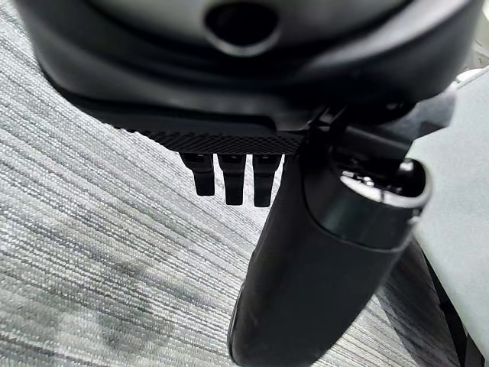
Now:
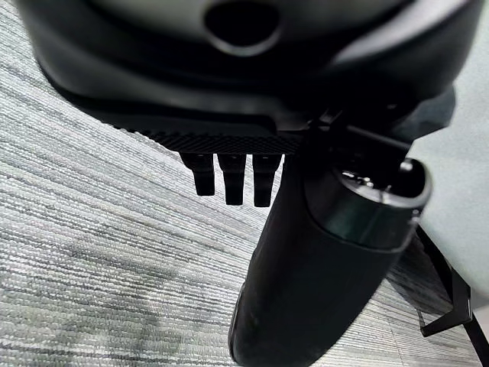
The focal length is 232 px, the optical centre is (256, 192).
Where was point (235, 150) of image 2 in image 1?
on the gripper
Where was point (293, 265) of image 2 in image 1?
on the gripper
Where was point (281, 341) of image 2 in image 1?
on the gripper
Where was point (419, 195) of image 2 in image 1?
on the gripper
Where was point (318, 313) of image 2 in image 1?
on the gripper
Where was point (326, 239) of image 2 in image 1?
on the gripper
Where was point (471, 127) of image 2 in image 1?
out of view
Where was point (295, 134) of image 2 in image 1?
on the gripper
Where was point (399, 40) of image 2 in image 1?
on the gripper
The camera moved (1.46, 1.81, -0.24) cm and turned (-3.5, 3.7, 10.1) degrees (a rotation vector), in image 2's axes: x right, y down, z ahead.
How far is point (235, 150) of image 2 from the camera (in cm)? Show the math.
Same point in image 1: it moves with the camera, so can't triangulate
Depth ≈ 8.3 cm
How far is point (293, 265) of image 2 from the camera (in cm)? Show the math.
Same point in image 1: it moves with the camera, so can't triangulate
Depth ≈ 6.2 cm
